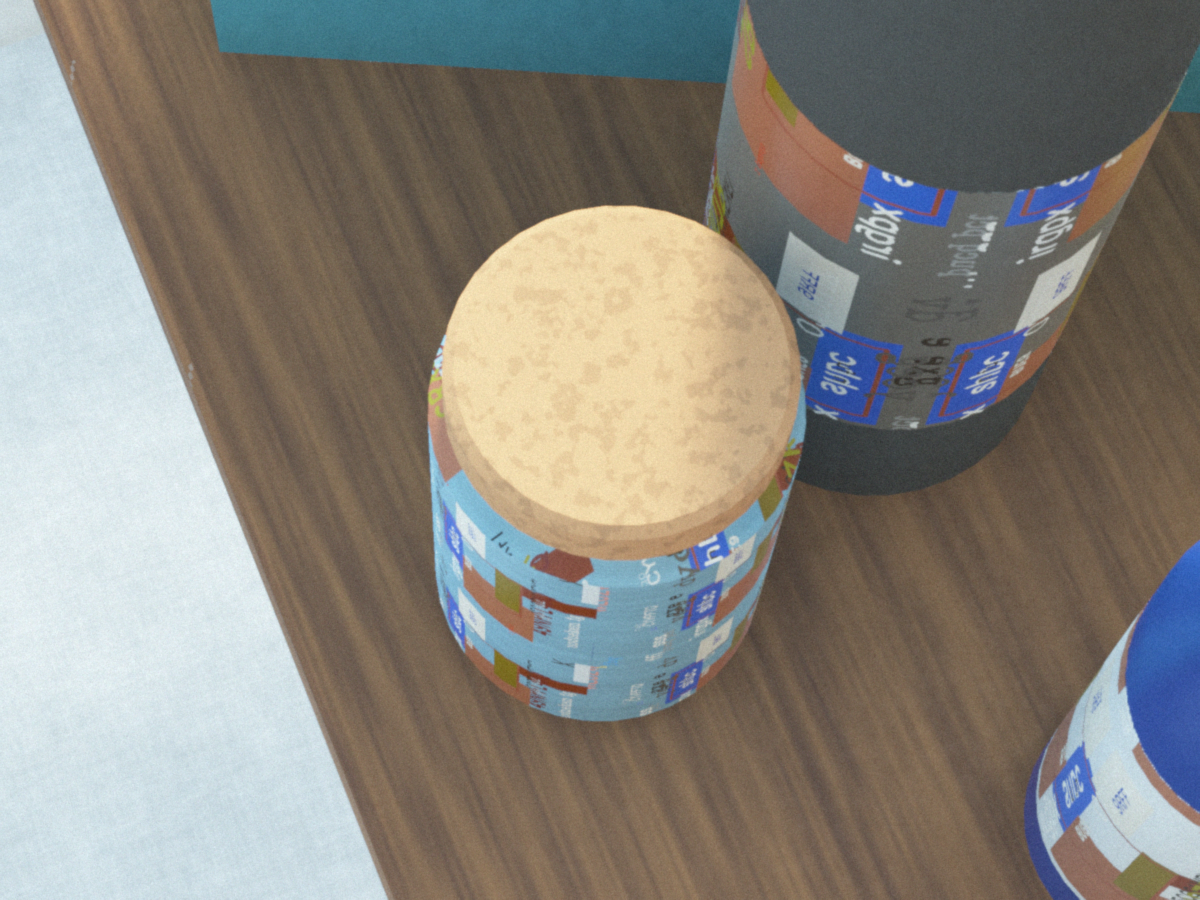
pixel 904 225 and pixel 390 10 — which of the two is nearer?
pixel 904 225

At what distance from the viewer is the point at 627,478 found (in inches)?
19.69

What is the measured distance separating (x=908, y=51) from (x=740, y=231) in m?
0.104

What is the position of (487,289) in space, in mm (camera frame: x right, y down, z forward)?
(-19, -28, 511)

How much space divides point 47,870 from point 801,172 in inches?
42.61

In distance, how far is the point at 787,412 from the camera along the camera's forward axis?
506mm

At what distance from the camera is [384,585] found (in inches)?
24.14

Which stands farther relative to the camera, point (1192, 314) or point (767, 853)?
point (1192, 314)

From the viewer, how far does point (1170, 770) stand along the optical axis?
494 mm

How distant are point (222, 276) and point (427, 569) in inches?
3.12

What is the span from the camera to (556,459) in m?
0.501

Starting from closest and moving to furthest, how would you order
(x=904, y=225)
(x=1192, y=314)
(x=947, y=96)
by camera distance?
(x=947, y=96) → (x=904, y=225) → (x=1192, y=314)

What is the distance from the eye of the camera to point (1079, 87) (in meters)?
0.450

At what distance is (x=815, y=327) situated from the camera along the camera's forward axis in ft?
1.808

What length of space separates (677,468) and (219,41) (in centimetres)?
19.9

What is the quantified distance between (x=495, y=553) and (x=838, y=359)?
3.21 inches

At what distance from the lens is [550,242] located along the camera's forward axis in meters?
0.514

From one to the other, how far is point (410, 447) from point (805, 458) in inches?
3.27

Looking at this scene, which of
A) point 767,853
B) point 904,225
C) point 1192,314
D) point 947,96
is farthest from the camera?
point 1192,314

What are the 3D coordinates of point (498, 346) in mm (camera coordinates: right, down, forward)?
(-17, -18, 507)

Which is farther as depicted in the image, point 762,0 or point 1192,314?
point 1192,314

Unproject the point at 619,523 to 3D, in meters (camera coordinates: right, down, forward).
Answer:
(0.003, 0.012, 0.497)

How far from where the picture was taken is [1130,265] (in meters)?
0.644
